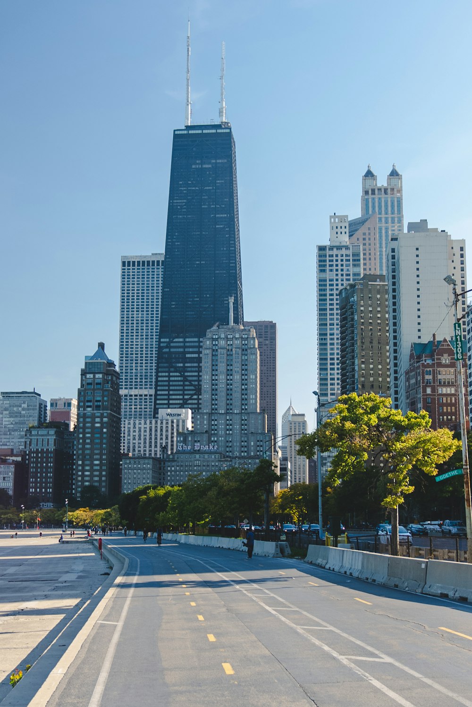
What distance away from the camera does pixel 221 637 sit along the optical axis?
59.8 feet

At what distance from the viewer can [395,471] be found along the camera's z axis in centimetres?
4300

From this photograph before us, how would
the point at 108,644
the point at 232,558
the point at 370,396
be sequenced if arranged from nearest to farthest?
the point at 108,644, the point at 370,396, the point at 232,558

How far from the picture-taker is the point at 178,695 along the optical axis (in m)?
12.3

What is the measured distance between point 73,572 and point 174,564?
13.1 meters

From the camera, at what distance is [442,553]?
39250mm

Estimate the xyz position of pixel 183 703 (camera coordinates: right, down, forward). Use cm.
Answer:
(-82, 548, 1179)

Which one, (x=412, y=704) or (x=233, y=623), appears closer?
(x=412, y=704)

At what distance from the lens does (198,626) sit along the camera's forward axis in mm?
20156

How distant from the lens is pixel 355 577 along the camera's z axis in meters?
35.0

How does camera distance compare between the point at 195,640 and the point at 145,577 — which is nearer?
the point at 195,640

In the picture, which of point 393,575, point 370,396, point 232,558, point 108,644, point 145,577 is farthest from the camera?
point 232,558

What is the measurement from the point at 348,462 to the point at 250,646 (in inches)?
1084

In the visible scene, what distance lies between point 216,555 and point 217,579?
23593 mm

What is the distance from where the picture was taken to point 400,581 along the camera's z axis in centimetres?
2988

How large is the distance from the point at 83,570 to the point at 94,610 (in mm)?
37981

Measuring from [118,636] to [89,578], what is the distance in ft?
107

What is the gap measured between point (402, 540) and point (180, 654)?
4418 cm

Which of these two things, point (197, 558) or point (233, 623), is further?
point (197, 558)

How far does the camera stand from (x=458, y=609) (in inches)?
901

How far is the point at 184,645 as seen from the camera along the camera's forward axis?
17188 millimetres

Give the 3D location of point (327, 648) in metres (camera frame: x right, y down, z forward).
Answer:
(1.98, 6.40, 16.33)

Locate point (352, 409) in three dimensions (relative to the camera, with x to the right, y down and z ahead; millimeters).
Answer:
(6733, 3264, 43562)
